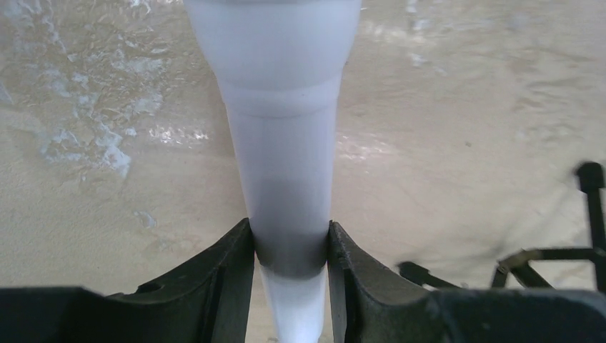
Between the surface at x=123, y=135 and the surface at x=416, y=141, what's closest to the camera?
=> The surface at x=123, y=135.
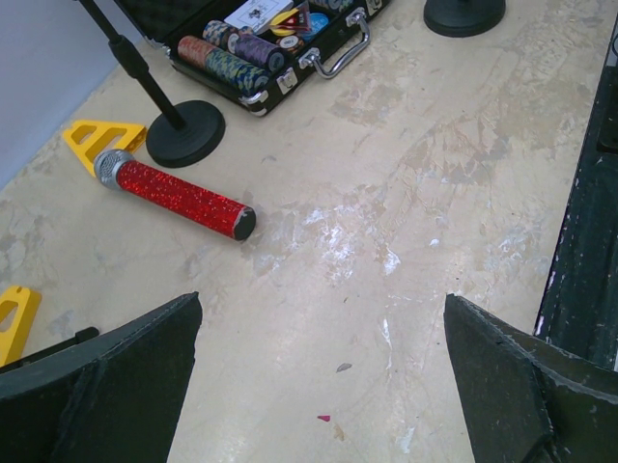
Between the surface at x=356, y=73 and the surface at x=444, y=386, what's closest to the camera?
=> The surface at x=444, y=386.
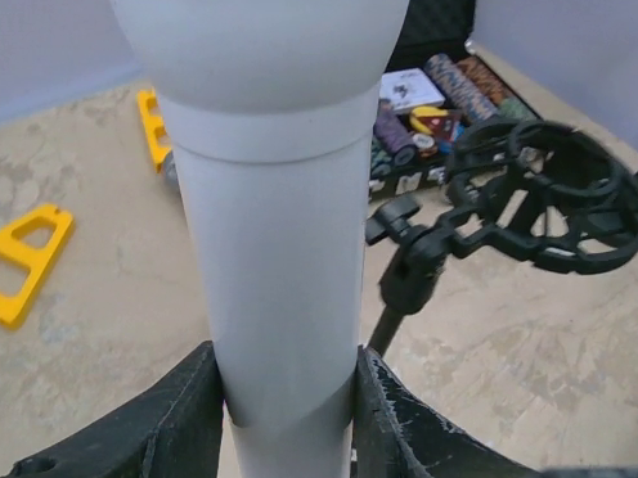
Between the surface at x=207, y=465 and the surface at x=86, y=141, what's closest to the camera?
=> The surface at x=207, y=465.
